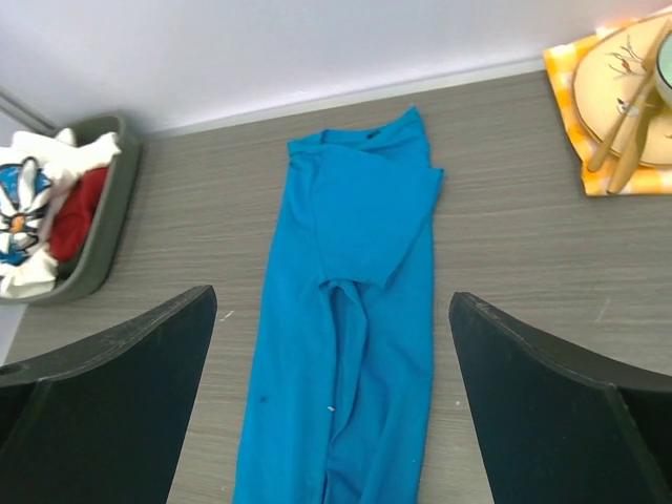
In camera coordinates, the plate near [630, 95] has a depth of 43.5 cm.
The distance between the lens and the spot at [385, 361] is 42.7 cm.
The camera is separated from the orange-and-white checked napkin near [569, 107] by 46.7 cm.
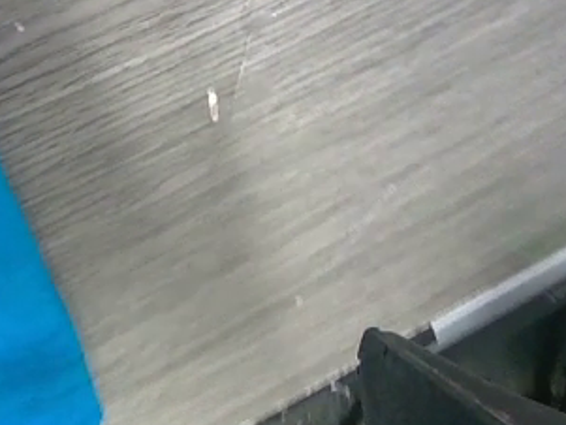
In camera coordinates, the spot at [254, 331] has a depth of 22.1 cm.
The distance between the lens and the spot at [348, 226] is 22.8 cm.
The camera is separated from the spot at [448, 258] by 24.7 cm.
